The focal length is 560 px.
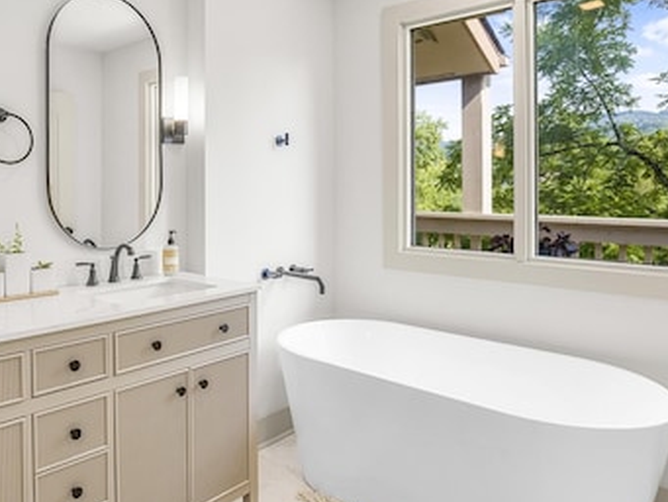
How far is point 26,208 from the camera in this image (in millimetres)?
2104

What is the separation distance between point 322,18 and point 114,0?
1.38 meters

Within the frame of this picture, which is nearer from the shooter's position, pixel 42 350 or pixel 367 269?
pixel 42 350

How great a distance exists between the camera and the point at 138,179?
2499 mm

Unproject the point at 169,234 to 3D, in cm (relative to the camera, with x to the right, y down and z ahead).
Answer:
(-80, -8, 265)

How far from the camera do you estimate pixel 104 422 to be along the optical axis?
1.81m

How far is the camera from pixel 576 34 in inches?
110

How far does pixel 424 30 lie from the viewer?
10.5 ft

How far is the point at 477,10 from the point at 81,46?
78.0 inches

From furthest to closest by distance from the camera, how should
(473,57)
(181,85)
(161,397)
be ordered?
(473,57) → (181,85) → (161,397)

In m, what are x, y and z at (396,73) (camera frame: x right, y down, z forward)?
(0.34, -1.01, 3.20)

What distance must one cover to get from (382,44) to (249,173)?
1.12 m

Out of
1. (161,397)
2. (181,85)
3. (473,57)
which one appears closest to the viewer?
(161,397)

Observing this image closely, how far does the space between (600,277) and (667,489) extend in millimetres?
874

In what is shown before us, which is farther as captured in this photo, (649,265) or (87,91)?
(649,265)

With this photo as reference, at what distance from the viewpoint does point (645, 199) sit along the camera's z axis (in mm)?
2720

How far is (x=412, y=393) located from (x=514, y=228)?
1.17 m

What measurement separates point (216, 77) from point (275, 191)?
2.34 ft

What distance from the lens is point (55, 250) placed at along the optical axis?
2.23 metres

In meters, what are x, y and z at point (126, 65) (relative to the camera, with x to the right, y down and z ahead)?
(-0.95, -0.85, 2.40)

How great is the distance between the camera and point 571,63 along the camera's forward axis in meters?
2.83

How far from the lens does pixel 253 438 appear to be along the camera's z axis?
7.87ft

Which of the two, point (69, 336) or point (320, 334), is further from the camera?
point (320, 334)
